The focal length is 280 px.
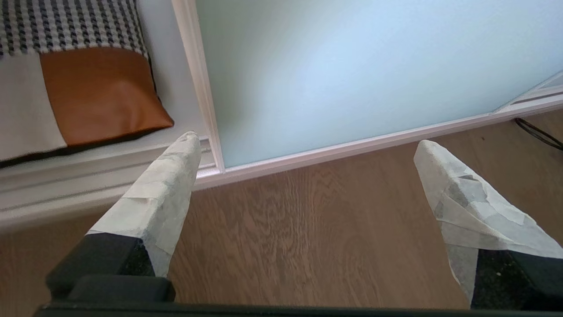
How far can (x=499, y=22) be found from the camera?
36.3 cm

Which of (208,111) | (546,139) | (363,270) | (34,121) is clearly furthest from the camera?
(546,139)

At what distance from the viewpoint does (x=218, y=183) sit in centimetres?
70.8

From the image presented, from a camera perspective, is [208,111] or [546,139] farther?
[546,139]

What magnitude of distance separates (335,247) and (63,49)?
2.404ft

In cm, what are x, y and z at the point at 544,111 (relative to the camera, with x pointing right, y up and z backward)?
(88.7, 16.0, -95.3)

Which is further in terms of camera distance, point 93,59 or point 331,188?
point 331,188

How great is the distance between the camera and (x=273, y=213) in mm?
720

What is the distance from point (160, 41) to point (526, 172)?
114.6 cm

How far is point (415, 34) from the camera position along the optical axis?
0.336 metres

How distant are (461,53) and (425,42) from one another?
10.0cm

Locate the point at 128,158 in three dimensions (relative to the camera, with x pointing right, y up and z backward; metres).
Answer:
(-0.351, 0.001, -0.640)

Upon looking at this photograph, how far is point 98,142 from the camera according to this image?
571 mm

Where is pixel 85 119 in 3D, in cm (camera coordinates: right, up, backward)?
(-38.2, 7.5, -54.3)

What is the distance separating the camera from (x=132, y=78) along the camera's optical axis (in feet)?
1.876

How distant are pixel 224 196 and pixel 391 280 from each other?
0.469m

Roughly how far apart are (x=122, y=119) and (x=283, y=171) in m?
0.391

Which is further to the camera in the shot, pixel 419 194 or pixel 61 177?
pixel 419 194

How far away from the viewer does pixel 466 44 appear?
39.3 cm

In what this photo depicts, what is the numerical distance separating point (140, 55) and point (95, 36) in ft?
0.289

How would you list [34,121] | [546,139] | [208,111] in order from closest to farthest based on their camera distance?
[208,111] < [34,121] < [546,139]

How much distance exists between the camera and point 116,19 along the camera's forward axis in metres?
0.623

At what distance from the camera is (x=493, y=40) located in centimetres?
40.5
